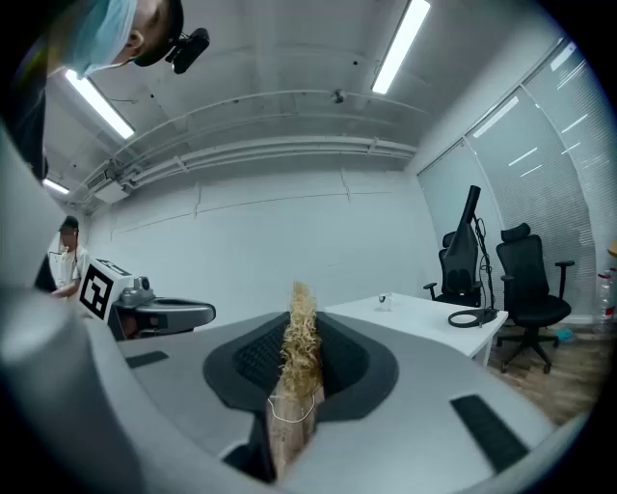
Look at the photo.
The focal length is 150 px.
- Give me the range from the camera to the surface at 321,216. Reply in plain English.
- Roughly 2.17 metres.
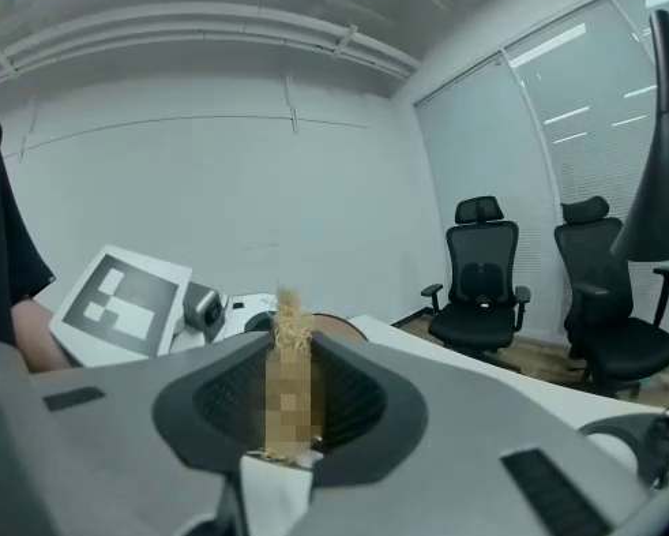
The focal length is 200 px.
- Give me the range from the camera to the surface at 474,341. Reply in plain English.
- Roughly 1.05 metres.
